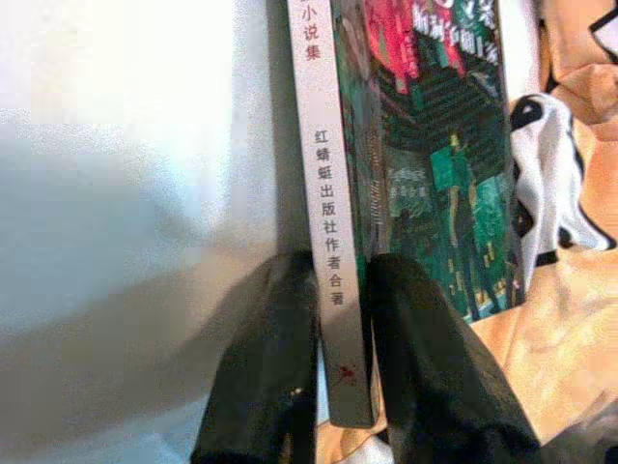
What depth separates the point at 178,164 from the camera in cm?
7.8

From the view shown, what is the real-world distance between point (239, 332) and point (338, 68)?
0.06 metres

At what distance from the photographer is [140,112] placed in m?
0.07

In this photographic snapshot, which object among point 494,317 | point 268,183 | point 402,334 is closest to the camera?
point 402,334

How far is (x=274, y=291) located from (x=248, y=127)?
0.04 m

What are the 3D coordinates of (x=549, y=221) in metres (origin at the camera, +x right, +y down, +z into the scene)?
(0.117, -0.004, 0.190)

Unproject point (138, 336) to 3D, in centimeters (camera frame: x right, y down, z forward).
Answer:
(-3.5, 2.2, 7.8)

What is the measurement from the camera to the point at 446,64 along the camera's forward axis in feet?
0.48

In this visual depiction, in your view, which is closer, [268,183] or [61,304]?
[61,304]

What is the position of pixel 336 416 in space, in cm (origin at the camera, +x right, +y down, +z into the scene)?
(0.5, 4.2, 8.8)

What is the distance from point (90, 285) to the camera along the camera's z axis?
70 millimetres

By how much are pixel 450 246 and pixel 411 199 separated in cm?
2.9

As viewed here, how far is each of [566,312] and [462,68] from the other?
5.74 inches

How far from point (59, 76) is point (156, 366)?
0.06 meters

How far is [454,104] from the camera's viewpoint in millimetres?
149

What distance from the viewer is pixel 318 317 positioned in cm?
7.9

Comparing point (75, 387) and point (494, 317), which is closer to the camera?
point (75, 387)

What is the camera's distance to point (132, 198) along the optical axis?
0.07 metres

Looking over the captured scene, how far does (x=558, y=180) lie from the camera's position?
7.52 inches

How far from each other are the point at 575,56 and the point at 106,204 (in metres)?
0.33

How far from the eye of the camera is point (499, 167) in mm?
169

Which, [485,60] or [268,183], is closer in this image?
[268,183]

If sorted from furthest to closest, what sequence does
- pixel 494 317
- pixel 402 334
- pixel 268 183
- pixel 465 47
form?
pixel 494 317
pixel 465 47
pixel 268 183
pixel 402 334
